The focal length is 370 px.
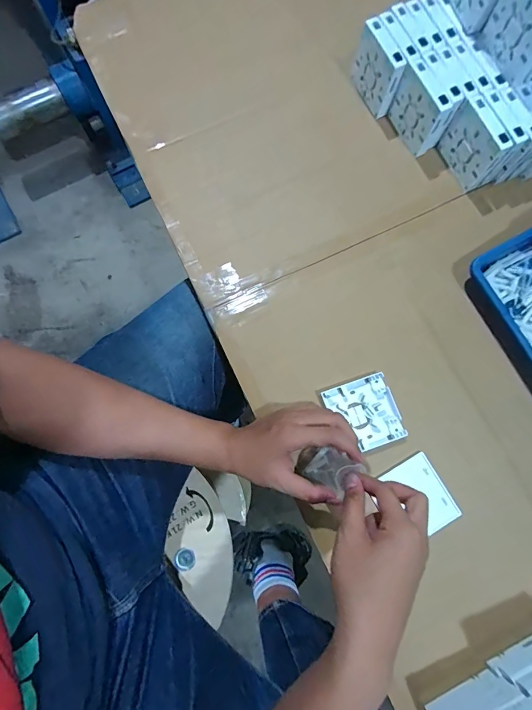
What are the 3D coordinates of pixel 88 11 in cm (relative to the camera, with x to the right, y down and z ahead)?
(-29.3, -56.6, 61.2)

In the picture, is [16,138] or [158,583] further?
[16,138]

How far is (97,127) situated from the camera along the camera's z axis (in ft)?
4.193

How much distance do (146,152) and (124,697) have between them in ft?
2.161

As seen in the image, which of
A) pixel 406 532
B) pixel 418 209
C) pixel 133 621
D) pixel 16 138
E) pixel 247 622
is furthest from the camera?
pixel 16 138

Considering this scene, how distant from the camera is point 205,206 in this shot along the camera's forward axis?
0.554m

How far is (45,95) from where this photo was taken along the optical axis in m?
1.133

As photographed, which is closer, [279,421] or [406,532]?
[406,532]

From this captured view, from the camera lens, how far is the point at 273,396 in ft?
1.592

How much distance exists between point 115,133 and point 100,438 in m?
1.338

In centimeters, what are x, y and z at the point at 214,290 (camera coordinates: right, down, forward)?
(-7.1, -9.0, 51.5)

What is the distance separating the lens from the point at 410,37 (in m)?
0.501

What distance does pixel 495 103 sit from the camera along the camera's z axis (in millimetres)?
480

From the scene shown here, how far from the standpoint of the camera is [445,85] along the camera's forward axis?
0.484m

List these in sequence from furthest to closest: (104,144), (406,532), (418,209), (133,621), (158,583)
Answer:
(104,144) > (418,209) > (158,583) > (133,621) > (406,532)

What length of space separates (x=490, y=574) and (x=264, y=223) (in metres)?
0.541

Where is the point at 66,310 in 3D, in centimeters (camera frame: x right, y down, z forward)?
(-69.3, -15.5, 128.8)

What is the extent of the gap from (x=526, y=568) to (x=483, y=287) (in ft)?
1.154

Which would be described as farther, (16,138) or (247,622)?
(16,138)

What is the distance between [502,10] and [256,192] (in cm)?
37.3

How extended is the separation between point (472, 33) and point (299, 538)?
958 millimetres

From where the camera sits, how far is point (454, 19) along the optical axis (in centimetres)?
50.8

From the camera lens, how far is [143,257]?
52.90 inches
